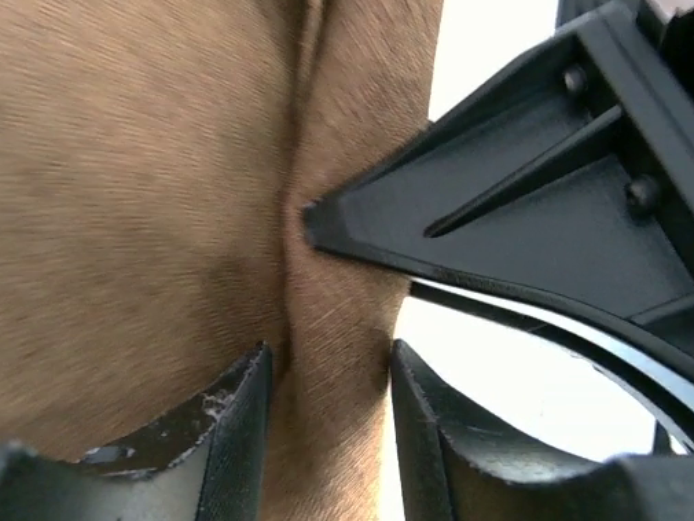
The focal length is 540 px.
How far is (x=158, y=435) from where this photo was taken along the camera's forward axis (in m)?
0.08

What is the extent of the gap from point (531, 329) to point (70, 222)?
118 millimetres

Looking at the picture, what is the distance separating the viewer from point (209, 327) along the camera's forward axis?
0.14 meters

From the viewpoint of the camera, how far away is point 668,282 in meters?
0.11

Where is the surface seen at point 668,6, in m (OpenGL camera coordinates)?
(0.060, 0.048, -0.105)

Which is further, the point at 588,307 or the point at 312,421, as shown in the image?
the point at 312,421

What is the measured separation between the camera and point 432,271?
0.415ft

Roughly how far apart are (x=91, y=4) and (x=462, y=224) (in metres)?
0.10

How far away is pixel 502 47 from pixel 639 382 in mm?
204

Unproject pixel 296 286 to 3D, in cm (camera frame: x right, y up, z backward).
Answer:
(-1.4, -0.7, -14.8)

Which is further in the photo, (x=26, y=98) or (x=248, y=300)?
(x=248, y=300)

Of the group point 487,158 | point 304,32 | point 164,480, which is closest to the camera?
point 164,480

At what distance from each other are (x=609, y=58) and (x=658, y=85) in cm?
1.1

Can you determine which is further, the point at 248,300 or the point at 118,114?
the point at 248,300

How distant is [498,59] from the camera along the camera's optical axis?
0.28 m

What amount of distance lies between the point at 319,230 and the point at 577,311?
64mm

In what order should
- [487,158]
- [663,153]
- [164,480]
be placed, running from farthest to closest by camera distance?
[487,158] → [663,153] → [164,480]

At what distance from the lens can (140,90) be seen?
0.13 metres

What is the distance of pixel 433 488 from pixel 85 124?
101 mm

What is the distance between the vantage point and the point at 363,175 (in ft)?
0.45

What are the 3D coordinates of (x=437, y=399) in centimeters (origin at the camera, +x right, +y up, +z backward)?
(1.7, -2.7, -10.3)

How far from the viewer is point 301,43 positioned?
161 millimetres

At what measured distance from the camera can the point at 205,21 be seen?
0.456 feet
